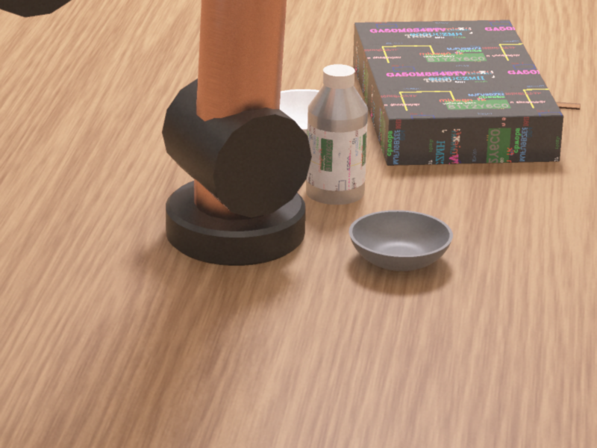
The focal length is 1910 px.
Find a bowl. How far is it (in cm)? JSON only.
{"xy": [400, 239], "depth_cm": 177.6}
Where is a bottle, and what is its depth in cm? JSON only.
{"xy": [337, 140], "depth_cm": 182.3}
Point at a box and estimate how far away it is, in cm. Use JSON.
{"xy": [455, 93], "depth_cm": 197.6}
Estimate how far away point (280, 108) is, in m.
2.017
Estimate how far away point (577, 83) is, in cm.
214.6
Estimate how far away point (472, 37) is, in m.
2.122
